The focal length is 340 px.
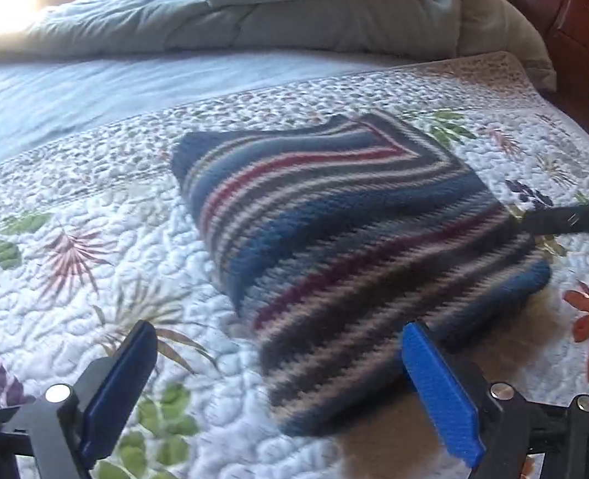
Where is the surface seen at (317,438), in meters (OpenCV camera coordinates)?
(0.015, 0.123, 0.183)

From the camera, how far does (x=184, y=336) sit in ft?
0.730

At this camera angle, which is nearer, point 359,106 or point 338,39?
point 359,106

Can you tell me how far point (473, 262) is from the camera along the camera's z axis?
196 mm

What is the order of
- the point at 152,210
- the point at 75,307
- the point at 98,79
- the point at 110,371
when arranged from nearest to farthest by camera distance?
the point at 110,371 → the point at 75,307 → the point at 152,210 → the point at 98,79

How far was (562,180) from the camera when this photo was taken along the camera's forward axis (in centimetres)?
40.9

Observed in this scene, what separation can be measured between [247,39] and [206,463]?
0.705 metres

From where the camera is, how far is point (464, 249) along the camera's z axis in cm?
20.2

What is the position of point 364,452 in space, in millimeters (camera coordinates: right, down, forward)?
(45, 132, 177)

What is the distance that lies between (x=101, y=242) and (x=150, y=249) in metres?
0.053

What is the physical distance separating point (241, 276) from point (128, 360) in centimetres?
10.4

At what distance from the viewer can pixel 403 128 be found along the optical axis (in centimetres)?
32.7

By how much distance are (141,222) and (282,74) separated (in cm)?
38.0

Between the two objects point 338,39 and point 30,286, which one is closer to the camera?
point 30,286

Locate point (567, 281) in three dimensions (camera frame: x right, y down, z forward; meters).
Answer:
(0.294, 0.047, 0.274)

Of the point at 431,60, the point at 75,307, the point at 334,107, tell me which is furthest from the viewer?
the point at 431,60

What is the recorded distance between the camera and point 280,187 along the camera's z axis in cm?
21.2

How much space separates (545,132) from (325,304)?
63.0 cm

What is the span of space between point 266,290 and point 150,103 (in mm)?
430

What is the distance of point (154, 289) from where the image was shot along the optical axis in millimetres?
247

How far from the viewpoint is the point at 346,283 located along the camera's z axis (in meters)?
0.176

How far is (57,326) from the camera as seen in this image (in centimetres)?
21.1

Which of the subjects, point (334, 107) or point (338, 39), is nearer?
point (334, 107)
